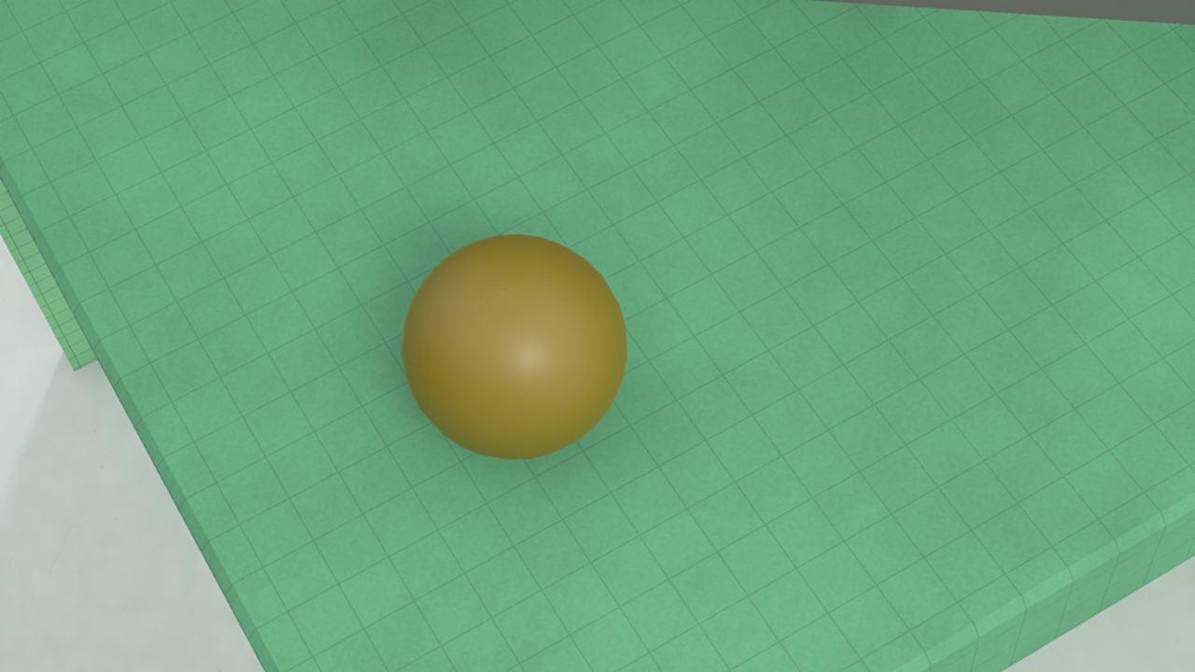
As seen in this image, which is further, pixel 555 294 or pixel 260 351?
pixel 260 351

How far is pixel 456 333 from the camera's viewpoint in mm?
349

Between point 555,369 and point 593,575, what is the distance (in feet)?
0.13

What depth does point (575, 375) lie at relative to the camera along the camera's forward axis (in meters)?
0.35

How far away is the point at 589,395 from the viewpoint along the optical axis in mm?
354

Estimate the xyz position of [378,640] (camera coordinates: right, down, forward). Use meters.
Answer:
(-0.038, 0.053, 0.360)

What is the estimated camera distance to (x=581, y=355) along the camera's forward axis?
1.149 ft

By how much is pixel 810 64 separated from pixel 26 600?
1.04 metres

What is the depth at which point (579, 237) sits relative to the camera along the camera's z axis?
0.40 meters

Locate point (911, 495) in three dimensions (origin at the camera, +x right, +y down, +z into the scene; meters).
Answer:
(0.056, 0.028, 0.369)

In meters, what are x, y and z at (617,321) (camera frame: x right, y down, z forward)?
(0.003, -0.003, 0.359)

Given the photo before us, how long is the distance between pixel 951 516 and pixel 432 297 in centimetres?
9.9

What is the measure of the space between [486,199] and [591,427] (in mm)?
66

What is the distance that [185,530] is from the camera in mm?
1369

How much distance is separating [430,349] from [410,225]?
2.34 inches

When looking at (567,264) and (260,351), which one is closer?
(567,264)

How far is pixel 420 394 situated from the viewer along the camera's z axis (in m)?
0.36

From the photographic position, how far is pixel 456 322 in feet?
1.15

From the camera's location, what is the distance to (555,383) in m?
0.35

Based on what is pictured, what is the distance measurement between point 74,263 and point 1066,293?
0.19 metres
